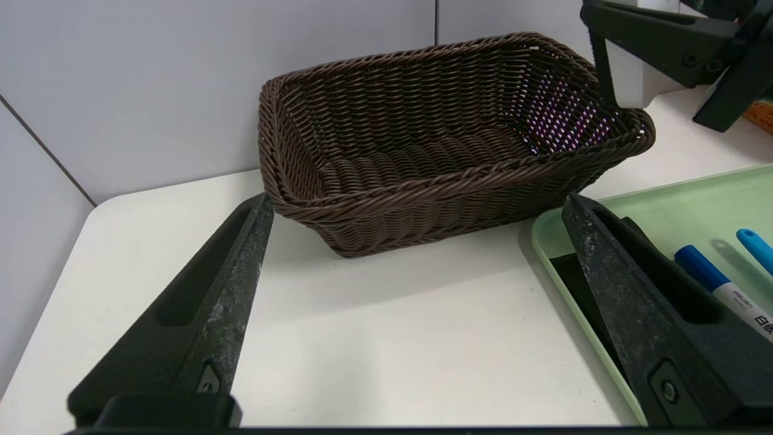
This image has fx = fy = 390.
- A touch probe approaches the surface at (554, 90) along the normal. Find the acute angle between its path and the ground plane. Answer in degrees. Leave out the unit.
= 13
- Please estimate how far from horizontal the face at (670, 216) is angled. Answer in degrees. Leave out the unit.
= 1
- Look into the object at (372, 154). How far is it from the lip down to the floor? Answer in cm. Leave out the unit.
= 9.4
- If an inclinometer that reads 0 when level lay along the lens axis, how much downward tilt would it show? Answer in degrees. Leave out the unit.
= 46
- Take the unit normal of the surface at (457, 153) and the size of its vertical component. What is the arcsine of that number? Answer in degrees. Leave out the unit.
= 89
